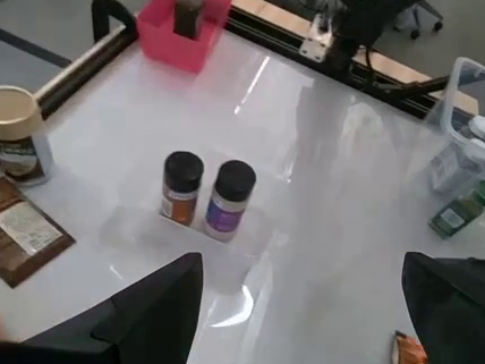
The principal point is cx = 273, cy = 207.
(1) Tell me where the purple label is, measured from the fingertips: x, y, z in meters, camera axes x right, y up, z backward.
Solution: (-0.071, 0.002, -0.342)
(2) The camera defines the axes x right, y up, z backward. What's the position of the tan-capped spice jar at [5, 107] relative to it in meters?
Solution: (-0.286, 0.106, -0.387)
